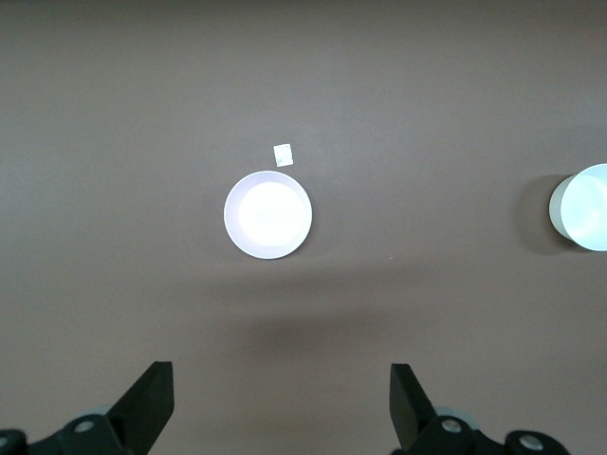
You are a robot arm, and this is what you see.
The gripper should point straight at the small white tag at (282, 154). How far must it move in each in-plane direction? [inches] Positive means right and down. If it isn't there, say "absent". (-1.0, -5.5)
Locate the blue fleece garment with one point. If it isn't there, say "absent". absent
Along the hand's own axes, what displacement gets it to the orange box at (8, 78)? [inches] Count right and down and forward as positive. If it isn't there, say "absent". absent
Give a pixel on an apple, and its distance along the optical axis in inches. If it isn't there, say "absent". absent
